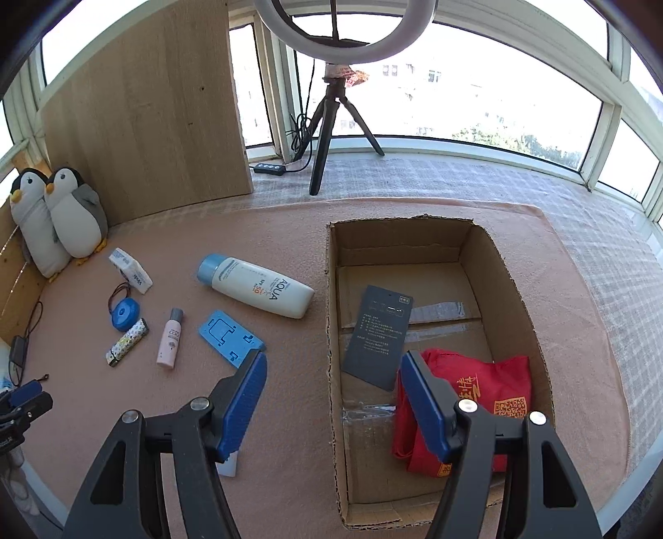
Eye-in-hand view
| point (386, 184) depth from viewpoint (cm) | 40 |
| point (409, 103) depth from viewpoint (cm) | 42 |
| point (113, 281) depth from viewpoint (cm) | 31 |
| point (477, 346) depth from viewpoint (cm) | 22 |
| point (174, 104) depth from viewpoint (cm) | 28 |
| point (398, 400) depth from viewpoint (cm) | 18 |
